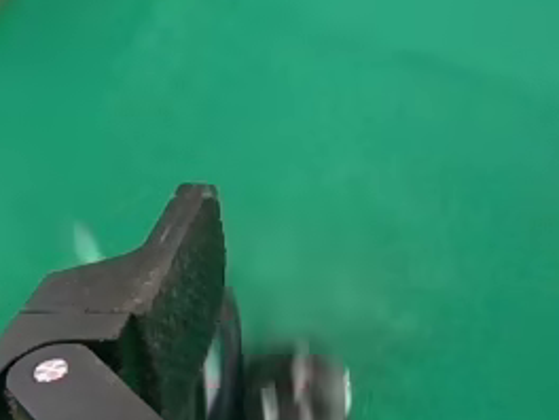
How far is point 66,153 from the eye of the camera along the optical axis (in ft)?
1.07

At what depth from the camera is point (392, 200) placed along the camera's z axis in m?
0.29

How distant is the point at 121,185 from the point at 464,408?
133mm

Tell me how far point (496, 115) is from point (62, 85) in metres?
0.15

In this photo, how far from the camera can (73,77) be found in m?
0.33

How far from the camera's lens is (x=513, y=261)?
0.907 ft

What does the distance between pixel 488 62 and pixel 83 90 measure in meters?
0.14

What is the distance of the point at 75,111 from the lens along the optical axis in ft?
1.08

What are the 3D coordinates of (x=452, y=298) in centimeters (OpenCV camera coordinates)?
(5.3, 2.7, 28.1)

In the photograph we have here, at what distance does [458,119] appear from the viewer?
28.8 cm

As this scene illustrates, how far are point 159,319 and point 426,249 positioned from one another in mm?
167

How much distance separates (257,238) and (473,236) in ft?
0.23

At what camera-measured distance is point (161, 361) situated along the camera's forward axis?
0.13 meters

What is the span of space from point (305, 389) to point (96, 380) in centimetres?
18.5

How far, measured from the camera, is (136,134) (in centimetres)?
32.0

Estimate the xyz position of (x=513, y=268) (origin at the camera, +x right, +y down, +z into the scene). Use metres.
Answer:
(0.072, 0.018, 0.276)

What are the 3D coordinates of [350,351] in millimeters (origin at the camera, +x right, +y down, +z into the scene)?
(23, 43, 287)

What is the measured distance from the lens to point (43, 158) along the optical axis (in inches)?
12.94
